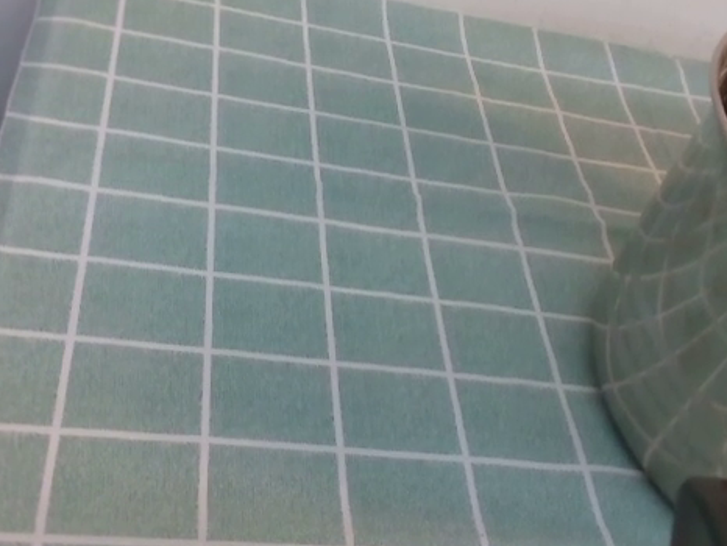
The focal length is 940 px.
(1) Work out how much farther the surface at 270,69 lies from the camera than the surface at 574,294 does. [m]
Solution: About 0.071 m.
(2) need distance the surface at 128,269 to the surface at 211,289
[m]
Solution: ~0.035 m
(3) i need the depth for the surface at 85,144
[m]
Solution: Looks like 0.448 m.
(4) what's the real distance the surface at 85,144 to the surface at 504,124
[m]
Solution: I get 0.236 m.
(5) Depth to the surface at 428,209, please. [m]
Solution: The surface at 428,209 sits about 0.476 m away.
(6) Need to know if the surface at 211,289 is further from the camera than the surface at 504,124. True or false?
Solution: False
